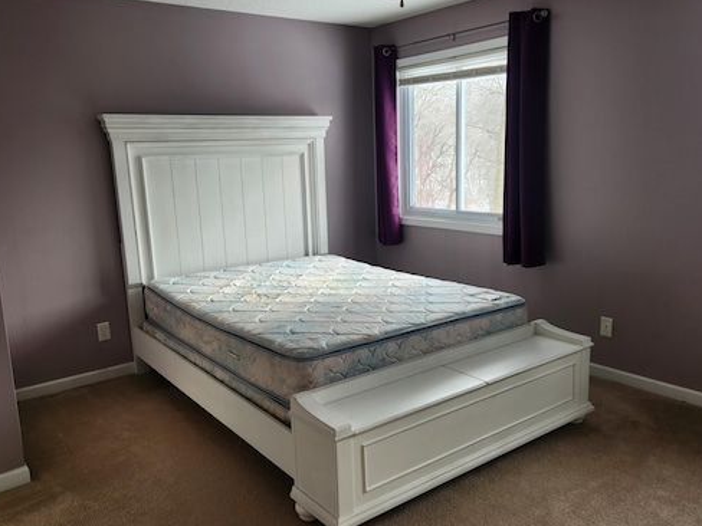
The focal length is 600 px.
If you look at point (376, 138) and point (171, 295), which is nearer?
point (171, 295)

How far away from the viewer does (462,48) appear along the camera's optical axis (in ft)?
12.8

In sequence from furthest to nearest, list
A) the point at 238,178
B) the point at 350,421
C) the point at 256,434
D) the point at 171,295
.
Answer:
the point at 238,178, the point at 171,295, the point at 256,434, the point at 350,421

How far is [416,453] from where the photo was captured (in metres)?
2.25

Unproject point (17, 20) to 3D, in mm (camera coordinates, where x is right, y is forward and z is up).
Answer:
(-1735, 3152, 1263)

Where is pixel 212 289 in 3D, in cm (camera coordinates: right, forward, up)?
(-76, 333, -15)

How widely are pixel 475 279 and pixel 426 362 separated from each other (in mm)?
1671

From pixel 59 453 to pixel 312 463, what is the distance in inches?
54.4

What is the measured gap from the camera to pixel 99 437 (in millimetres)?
2919

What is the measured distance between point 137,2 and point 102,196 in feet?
3.74

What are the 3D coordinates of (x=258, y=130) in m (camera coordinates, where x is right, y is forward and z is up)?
(-0.60, 3.94, 0.87)

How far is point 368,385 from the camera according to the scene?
238 centimetres

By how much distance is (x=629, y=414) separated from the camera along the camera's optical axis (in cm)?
297

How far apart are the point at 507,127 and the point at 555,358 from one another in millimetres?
1532

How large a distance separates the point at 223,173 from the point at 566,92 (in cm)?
211

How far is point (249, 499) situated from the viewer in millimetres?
2366

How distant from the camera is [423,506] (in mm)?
2283

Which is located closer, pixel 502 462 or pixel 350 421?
pixel 350 421

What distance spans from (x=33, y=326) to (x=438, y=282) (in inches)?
89.8

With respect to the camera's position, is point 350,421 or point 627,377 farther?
point 627,377

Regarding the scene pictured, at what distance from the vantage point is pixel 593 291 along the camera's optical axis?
3.42 metres

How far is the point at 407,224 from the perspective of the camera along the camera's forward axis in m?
4.57

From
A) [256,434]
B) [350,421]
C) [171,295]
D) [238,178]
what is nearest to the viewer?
[350,421]
